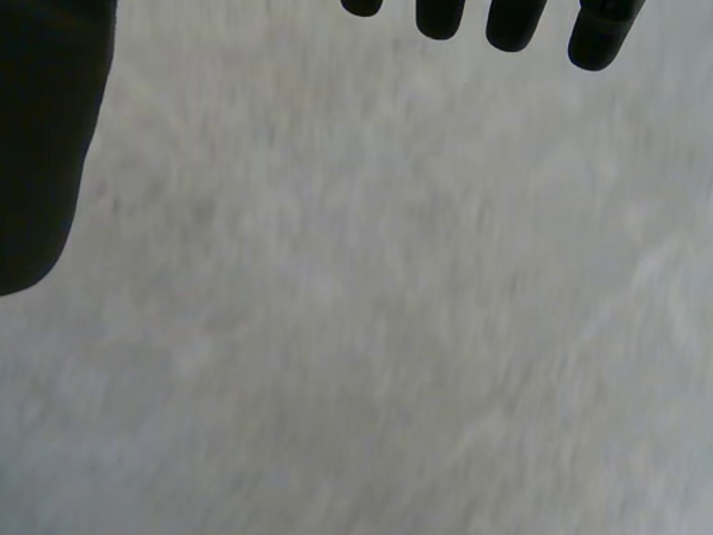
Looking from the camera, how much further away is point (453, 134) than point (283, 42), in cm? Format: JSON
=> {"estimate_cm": 8.8}
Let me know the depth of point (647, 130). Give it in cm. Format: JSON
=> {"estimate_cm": 74.6}
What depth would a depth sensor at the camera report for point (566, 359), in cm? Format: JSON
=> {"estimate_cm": 80.2}
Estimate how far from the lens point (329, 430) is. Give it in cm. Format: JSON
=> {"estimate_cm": 70.8}
